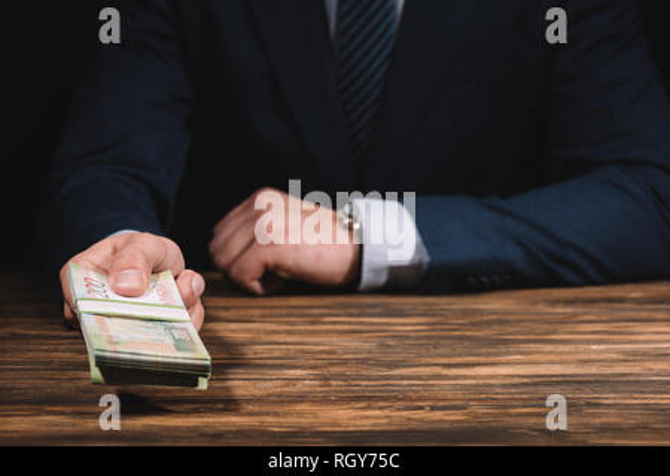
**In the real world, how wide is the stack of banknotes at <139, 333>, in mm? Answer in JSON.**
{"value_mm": 78}

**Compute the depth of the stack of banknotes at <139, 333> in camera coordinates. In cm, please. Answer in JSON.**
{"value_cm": 71.8}

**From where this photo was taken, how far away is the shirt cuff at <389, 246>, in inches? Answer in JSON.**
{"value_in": 39.9}

